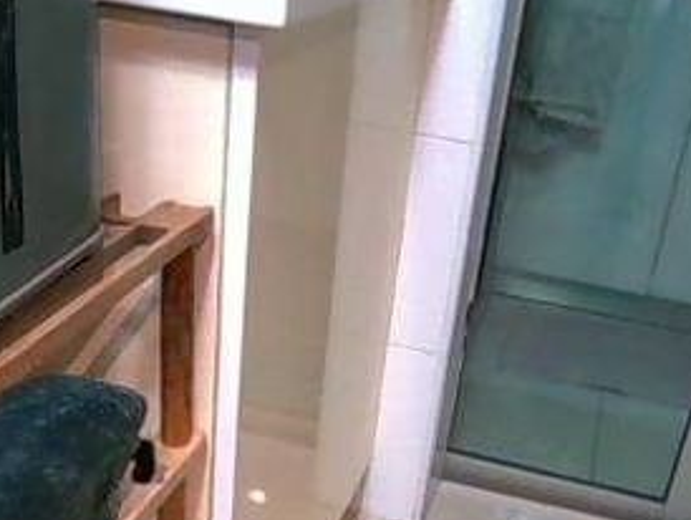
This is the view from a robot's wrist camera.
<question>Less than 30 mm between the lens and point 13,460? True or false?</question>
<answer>false</answer>
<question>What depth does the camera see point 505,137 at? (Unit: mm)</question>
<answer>1351</answer>
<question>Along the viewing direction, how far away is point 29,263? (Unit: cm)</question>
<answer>51.1</answer>
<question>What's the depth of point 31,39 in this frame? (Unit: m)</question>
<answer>0.483</answer>
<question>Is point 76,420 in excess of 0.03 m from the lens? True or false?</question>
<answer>true</answer>
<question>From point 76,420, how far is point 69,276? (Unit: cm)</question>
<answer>49.3</answer>
